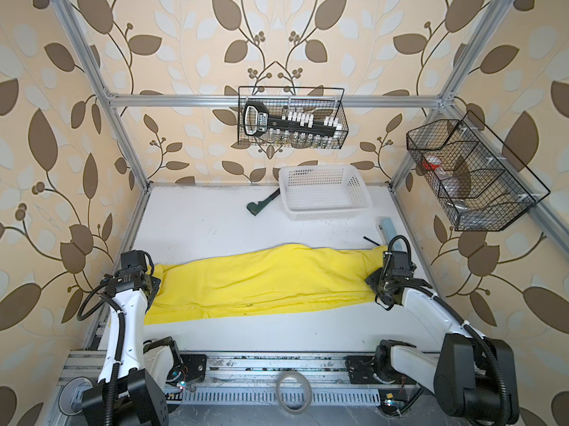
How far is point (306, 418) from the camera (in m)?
0.685
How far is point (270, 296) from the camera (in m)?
0.897
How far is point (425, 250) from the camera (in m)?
1.068
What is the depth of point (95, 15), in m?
0.765
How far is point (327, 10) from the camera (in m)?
0.744
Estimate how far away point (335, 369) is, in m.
0.765
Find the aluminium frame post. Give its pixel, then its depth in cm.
(496, 9), 71.9 cm
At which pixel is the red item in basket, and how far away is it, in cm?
(425, 164), 83.7 cm
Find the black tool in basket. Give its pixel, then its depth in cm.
(258, 120), 86.6 cm
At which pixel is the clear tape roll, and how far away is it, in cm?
(308, 391), 68.6 cm
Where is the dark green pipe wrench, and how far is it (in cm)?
(254, 208), 112.8 cm
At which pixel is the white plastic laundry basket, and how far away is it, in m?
(322, 192), 1.207 m
